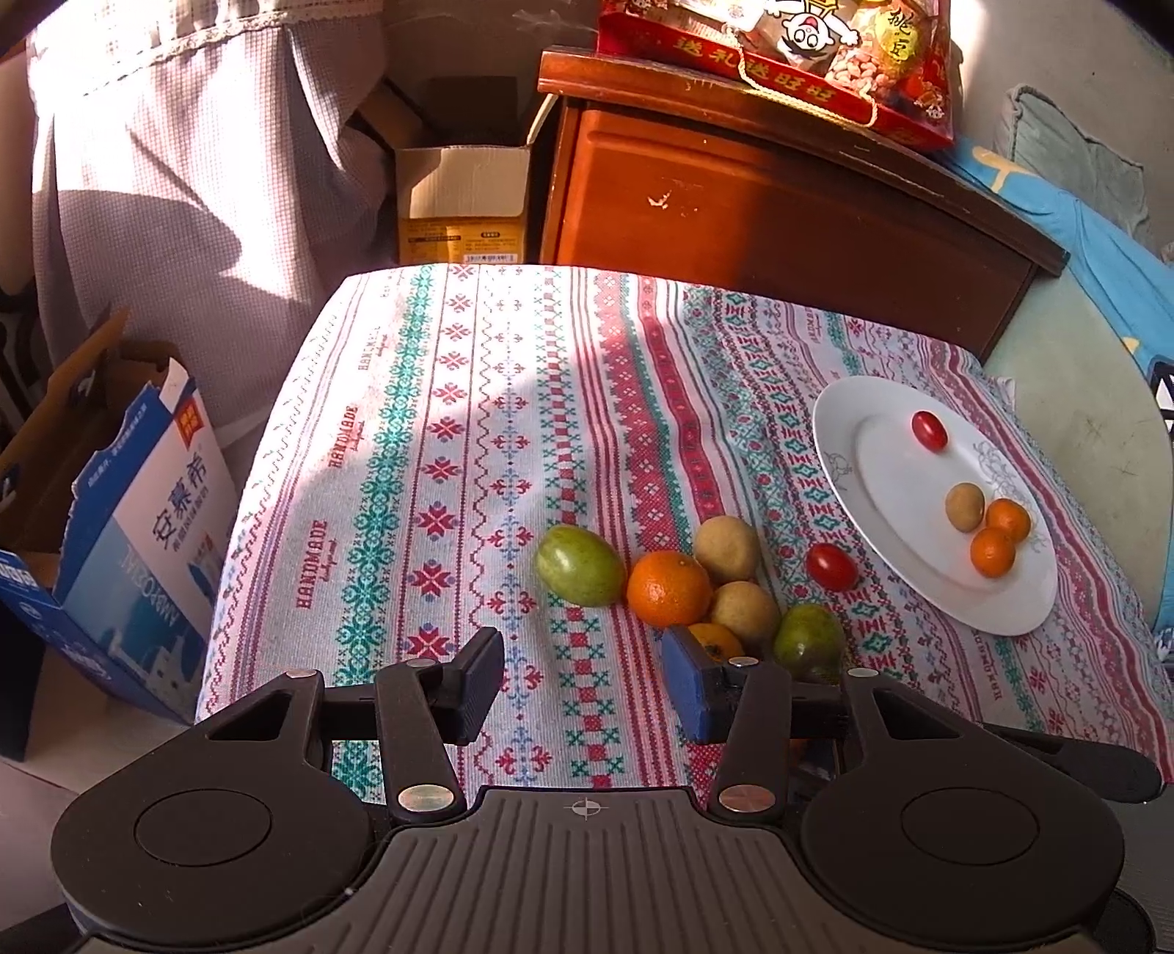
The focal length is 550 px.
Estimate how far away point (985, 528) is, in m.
0.284
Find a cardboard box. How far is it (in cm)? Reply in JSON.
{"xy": [458, 197], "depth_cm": 43.7}
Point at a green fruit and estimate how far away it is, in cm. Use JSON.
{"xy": [577, 564], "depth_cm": 20.1}
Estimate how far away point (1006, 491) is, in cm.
31.0
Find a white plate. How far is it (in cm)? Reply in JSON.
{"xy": [890, 485], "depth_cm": 29.2}
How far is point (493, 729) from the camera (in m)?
0.175
